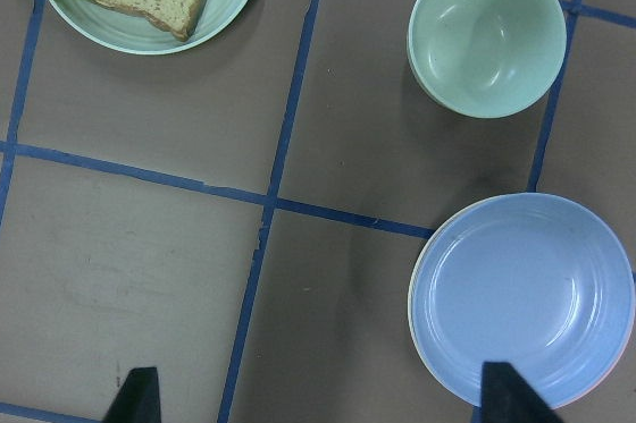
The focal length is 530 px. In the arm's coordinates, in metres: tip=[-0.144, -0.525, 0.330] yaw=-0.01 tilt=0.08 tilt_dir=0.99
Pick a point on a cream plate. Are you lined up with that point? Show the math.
Cream plate: pixel (119, 32)
Spot straight below the gripper: (273, 237)
Offset right in the picture ≈ -0.136 m
Offset up in the picture ≈ 0.188 m
Picture right, in the arm's axes = (cos(yaw), sin(yaw)) = (cos(-0.01), sin(-0.01)) = (1.000, -0.010)
Picture up, in the arm's axes = (-sin(yaw), cos(yaw)) = (0.010, 1.000)
Move = offset right · picture right + offset up · picture up = -0.136 · (1.000, -0.010) + 0.188 · (0.010, 1.000) = (-0.134, 0.189) m
Goal = tip + move = (-0.144, -0.525) + (-0.134, 0.189) = (-0.278, -0.336) m
Length of the move = √((-0.134)² + 0.189²) = 0.232 m
Lined up (within 0.02 m)? 0.232 ≥ 0.02, so no
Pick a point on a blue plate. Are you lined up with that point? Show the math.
Blue plate: pixel (524, 279)
Spot straight below the gripper: (273, 237)
Offset right in the picture ≈ 0.237 m
Offset up in the picture ≈ -0.045 m
Picture right, in the arm's axes = (cos(yaw), sin(yaw)) = (cos(-0.01), sin(-0.01)) = (1.000, -0.010)
Picture up, in the arm's axes = (-sin(yaw), cos(yaw)) = (0.010, 1.000)
Move = offset right · picture right + offset up · picture up = 0.237 · (1.000, -0.010) + (-0.045) · (0.010, 1.000) = (0.237, -0.047) m
Goal = tip + move = (-0.144, -0.525) + (0.237, -0.047) = (0.093, -0.572) m
Length of the move = √(0.237² + (-0.047)²) = 0.242 m
Lined up (within 0.02 m)? 0.242 ≥ 0.02, so no
